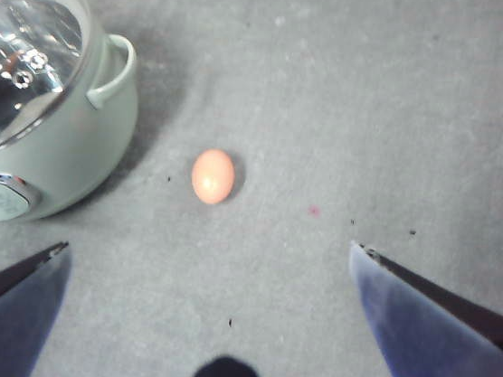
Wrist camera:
[request] To give the egg @ (212, 173) more sideways clearance from the lid @ (7, 35), which way should the egg @ (212, 173) be slid in the image, right or left?
A: left B: right
[reply] B
[request] If this image were mirrored left-to-right, would the lid @ (7, 35) then be to the right or left of the egg @ (212, 173)?
A: right B: left
[reply] A
